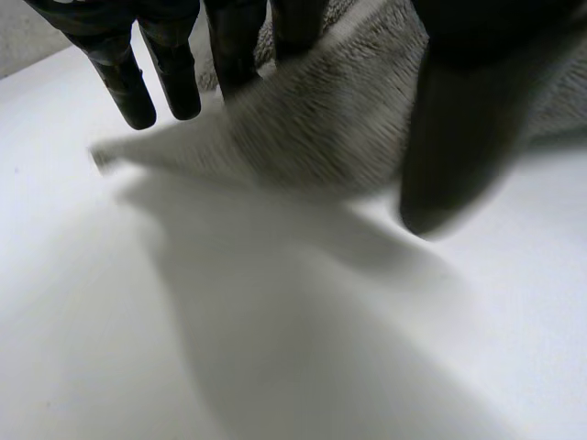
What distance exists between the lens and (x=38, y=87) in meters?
0.46

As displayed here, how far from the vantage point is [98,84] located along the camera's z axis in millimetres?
403

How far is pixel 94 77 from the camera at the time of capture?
0.42 metres

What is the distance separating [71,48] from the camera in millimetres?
552

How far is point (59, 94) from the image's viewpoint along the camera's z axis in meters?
0.42

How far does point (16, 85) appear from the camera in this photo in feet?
1.61
